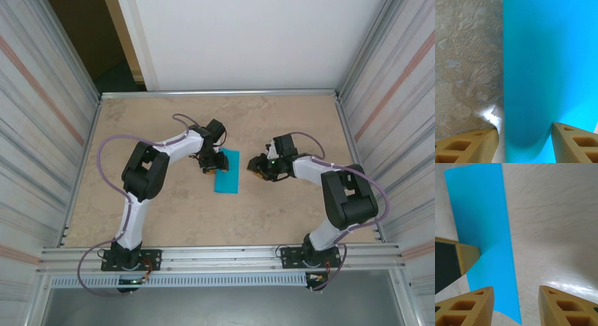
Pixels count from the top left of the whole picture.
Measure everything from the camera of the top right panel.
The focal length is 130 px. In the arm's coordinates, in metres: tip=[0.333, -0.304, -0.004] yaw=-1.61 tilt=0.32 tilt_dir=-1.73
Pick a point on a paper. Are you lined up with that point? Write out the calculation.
Paper: pixel (555, 61)
Spot straight below the gripper: (520, 129)
Offset right in the picture ≈ 0.019 m
Offset up in the picture ≈ 0.049 m
Picture right, in the arm's axes = (cos(yaw), sin(yaw)) = (cos(-1.61), sin(-1.61)) = (-0.039, -0.999)
Picture up, in the arm's axes = (-sin(yaw), cos(yaw)) = (0.999, -0.039)
Move = offset right × picture right + offset up × picture up = 0.019 × (-0.039, -0.999) + 0.049 × (0.999, -0.039) = (0.048, -0.021) m
New position = tip + move = (0.333, -0.304) + (0.048, -0.021) = (0.381, -0.325) m
Distance to move = √(0.048² + (-0.021)²) = 0.052 m
Lined up (within 0.02 m)? 0.052 ≥ 0.02, so no
